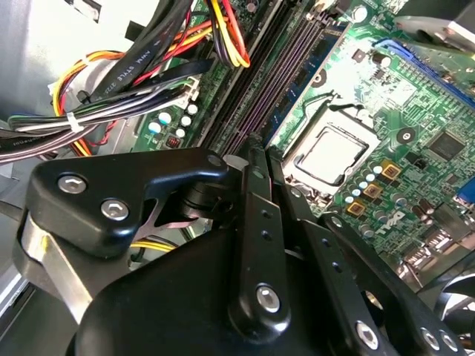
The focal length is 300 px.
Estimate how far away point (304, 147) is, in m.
0.194
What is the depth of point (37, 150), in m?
0.128
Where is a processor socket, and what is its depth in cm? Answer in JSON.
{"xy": [335, 144], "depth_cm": 19.2}
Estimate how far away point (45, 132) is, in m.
0.122
